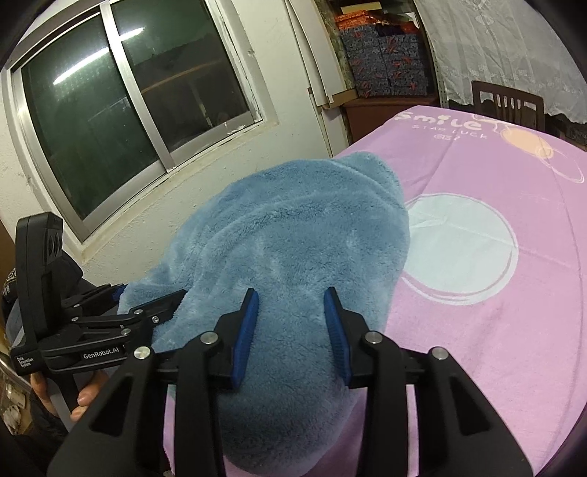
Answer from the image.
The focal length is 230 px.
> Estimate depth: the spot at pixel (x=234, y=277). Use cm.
About 12cm.
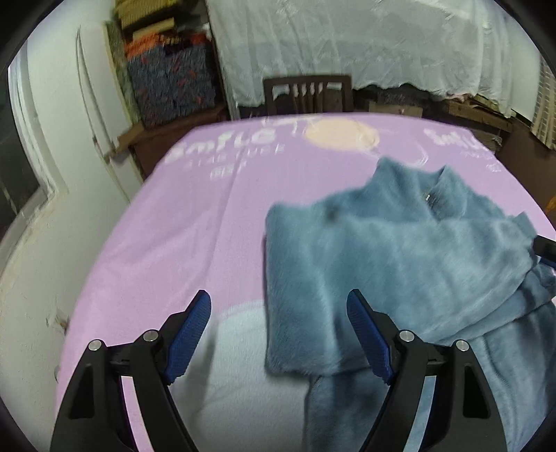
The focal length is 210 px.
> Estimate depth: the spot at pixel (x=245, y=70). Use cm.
About 73cm.
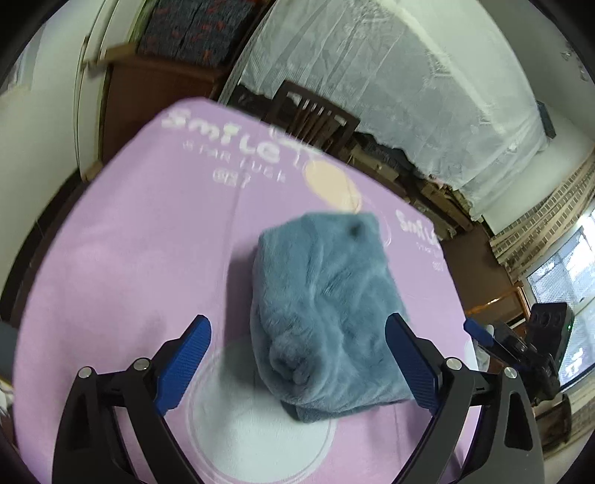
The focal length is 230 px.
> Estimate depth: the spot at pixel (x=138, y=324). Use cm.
About 16cm.
